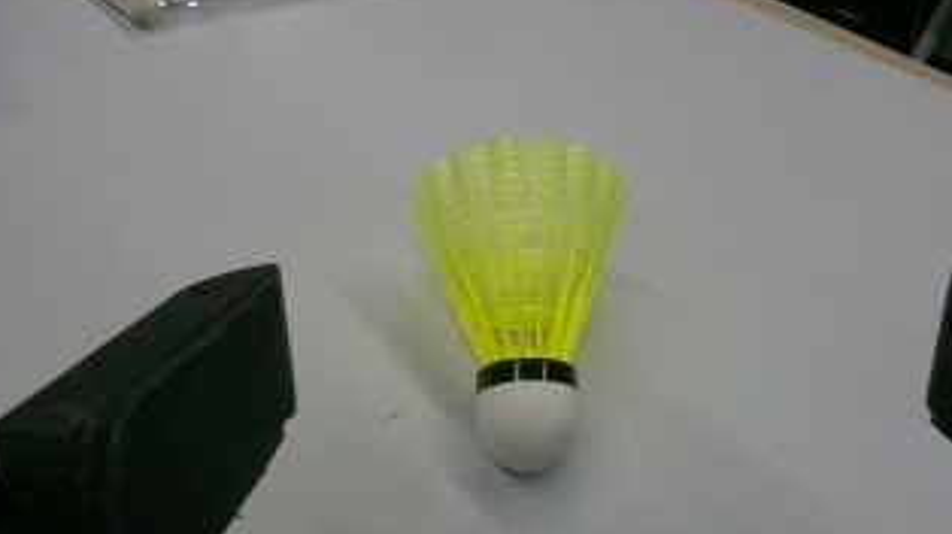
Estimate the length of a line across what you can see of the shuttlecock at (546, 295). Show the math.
Physical span ≈ 7.2 cm
Opposite edges: (500, 139), (578, 403)
Span in the image = sqrt((578 - 500)^2 + (403 - 139)^2) = 275 px
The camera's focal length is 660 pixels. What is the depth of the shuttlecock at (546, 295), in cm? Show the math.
Depth = focal length * physical span / span in the image = 660 * 7.2 / 275 = 17.3 cm
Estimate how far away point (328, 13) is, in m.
0.347
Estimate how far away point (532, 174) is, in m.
0.178
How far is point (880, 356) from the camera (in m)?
0.223
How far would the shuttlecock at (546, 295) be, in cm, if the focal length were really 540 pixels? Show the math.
Depth = focal length * physical span / span in the image = 540 * 7.2 / 275 = 14.1 cm
